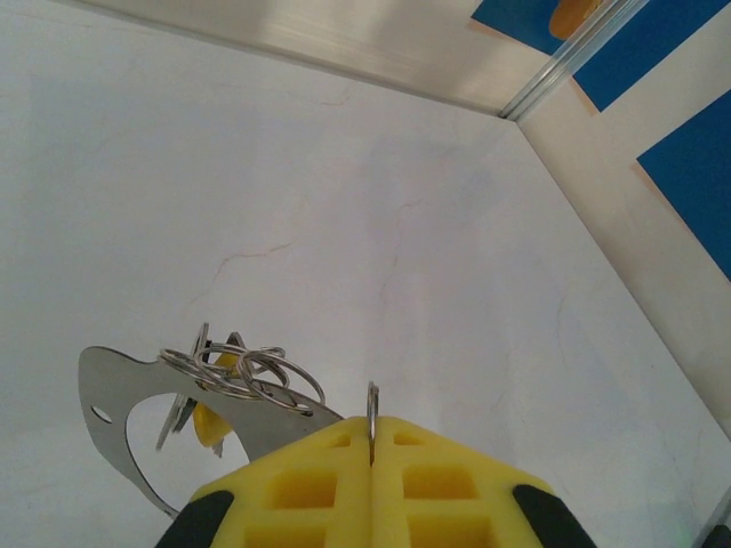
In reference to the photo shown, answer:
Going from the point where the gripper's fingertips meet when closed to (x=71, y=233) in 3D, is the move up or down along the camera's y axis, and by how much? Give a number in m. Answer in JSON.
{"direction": "up", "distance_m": 0.063}

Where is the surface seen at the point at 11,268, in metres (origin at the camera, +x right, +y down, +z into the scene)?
(-0.225, -0.003, 0.282)

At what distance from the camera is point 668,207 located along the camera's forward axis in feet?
2.47

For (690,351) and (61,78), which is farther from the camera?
(690,351)

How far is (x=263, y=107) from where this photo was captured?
50.4 centimetres

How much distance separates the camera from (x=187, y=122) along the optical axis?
0.43 m

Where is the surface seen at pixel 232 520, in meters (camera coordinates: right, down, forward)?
(-0.017, 0.032, 0.058)

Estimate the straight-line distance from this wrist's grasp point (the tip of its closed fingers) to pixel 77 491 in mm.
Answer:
233

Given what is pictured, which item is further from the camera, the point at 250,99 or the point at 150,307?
the point at 250,99

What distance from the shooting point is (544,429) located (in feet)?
1.54

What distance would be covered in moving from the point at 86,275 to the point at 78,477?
13.0 cm

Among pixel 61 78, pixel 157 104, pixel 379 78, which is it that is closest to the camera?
pixel 61 78

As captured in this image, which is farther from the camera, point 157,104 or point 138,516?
point 157,104

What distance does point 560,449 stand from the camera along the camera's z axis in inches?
18.43

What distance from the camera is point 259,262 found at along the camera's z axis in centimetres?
38.9

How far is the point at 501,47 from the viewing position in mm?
775

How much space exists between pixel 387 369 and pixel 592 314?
1.346ft

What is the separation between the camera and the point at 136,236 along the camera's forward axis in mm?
340

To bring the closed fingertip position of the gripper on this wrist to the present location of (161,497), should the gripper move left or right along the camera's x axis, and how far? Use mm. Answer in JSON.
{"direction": "left", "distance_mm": 121}

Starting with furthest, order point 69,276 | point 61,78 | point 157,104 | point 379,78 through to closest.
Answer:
point 379,78
point 157,104
point 61,78
point 69,276

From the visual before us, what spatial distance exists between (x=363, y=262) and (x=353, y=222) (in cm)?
5.1

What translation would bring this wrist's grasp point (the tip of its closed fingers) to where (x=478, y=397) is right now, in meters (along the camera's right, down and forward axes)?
(0.109, 0.088, 0.350)

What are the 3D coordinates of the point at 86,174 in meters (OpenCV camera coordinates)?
(-0.217, -0.077, 0.344)

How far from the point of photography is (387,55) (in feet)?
2.26

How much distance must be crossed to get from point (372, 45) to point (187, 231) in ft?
1.48

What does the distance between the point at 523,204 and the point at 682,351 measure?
1.198 ft

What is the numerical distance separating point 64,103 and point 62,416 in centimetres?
26.1
